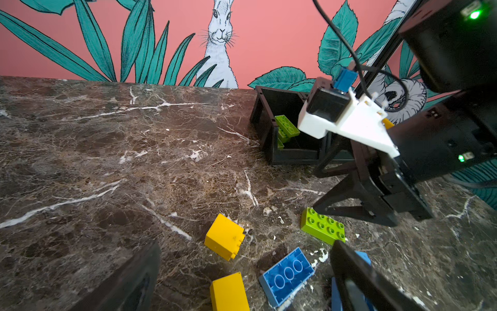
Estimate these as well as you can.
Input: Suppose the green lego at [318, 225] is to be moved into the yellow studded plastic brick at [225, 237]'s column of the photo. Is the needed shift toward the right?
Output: no
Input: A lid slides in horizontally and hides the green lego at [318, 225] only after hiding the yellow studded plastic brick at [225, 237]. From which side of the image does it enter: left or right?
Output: left
